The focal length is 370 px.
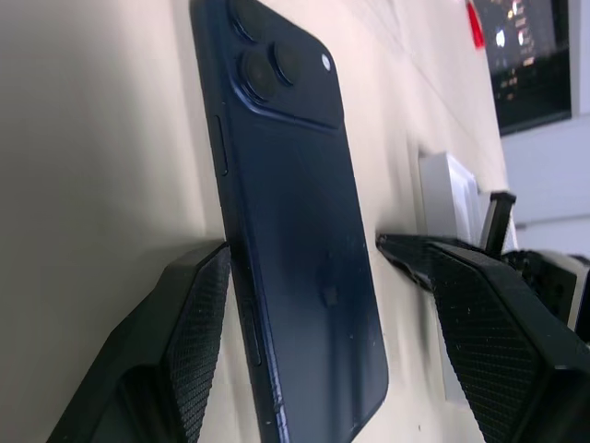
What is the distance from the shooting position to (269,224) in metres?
0.107

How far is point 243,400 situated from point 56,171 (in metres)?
0.074

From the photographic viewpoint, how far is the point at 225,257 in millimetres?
96

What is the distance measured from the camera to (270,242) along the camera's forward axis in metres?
0.106

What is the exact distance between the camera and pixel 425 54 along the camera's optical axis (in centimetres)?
34.0

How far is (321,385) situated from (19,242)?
0.301ft

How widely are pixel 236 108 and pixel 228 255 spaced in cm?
4.2

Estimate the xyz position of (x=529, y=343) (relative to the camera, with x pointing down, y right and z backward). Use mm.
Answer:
(20, 38, -59)

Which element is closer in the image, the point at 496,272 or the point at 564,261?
the point at 496,272

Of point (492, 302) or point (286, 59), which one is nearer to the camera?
point (492, 302)

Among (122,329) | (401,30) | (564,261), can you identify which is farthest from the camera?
(401,30)

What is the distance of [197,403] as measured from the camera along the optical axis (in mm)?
72

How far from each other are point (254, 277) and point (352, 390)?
6.8cm

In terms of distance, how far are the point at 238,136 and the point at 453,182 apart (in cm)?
20.3

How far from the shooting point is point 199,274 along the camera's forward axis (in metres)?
0.077

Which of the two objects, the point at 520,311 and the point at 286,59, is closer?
the point at 520,311

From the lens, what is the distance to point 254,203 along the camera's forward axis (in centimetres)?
10.4

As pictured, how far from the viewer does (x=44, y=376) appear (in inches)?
2.65

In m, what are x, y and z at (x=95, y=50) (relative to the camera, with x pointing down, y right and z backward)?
(-0.041, -0.049, -0.084)

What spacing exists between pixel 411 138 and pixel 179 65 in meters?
0.206

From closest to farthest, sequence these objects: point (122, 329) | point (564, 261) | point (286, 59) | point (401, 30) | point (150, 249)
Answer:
point (122, 329) → point (150, 249) → point (286, 59) → point (564, 261) → point (401, 30)

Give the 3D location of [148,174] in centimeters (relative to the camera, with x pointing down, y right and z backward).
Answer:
(-1.2, -3.8, -9.0)

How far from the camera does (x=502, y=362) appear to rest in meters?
0.066
